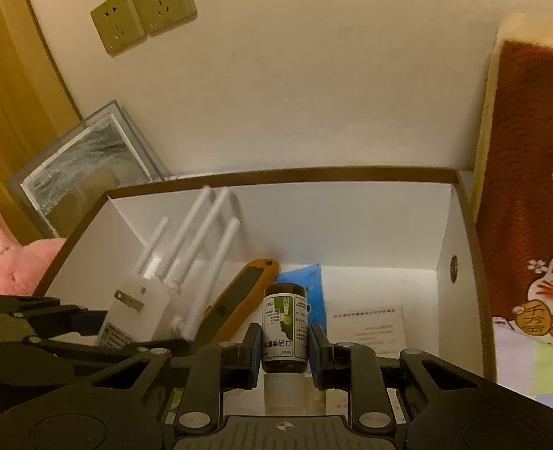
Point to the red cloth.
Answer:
(532, 170)

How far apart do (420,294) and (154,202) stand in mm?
271

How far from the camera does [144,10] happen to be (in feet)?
1.03

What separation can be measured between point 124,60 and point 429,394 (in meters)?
0.51

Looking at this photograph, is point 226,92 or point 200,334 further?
point 226,92

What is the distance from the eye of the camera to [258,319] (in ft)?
0.91

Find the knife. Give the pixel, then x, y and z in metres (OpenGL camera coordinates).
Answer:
[244, 298], at (-0.030, -0.067, -0.276)

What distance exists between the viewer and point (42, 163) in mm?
369

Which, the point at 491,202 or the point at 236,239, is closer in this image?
the point at 491,202

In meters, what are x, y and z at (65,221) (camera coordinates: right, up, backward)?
(-0.335, 0.014, -0.405)

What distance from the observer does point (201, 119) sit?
16.97 inches

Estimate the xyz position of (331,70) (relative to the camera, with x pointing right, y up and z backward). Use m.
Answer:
(0.064, 0.187, -0.332)

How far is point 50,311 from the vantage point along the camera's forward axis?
0.16 meters

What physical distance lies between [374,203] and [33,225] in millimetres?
478

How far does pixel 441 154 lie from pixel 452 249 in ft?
0.70

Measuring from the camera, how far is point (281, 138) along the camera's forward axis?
1.381ft

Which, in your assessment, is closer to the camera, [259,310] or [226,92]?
[259,310]

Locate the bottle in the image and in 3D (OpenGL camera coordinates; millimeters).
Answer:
[285, 331], at (4, -45, -126)

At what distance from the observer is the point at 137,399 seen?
0.188 feet

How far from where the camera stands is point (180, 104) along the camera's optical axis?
41.9 centimetres
